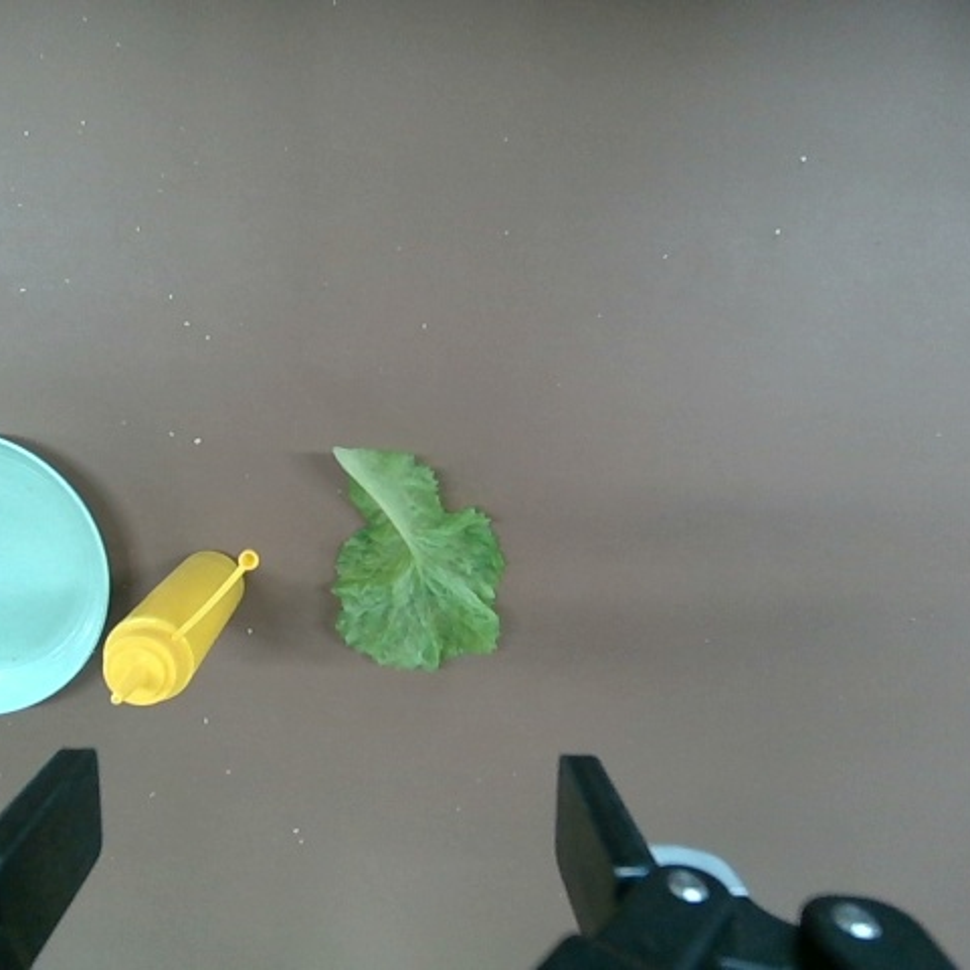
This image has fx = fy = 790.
**Question:** Scanning the image column by column from right to left, which do you reach first, the yellow squeeze bottle located at [154, 651] or the leaf located at [419, 574]?
(a) the yellow squeeze bottle
(b) the leaf
**Answer:** (b)

**Question:** Suppose a calibration error shifted a marker from the leaf located at [419, 574] to the yellow squeeze bottle located at [154, 651]. In which direction is the shift, left or right?
(a) right
(b) left
**Answer:** (b)

